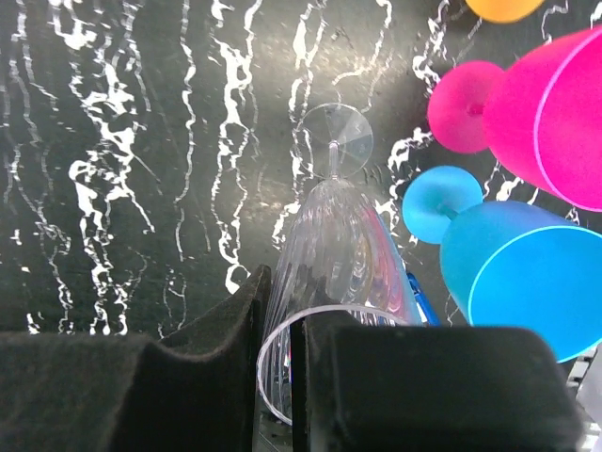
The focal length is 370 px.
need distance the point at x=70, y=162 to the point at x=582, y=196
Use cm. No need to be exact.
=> approximately 38 cm
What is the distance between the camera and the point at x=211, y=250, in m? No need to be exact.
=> approximately 0.36 m
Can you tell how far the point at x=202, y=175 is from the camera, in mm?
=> approximately 333 mm
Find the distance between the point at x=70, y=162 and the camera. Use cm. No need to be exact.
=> approximately 33 cm
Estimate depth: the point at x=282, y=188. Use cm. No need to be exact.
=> approximately 34 cm
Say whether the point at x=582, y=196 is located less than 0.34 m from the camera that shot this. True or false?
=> true
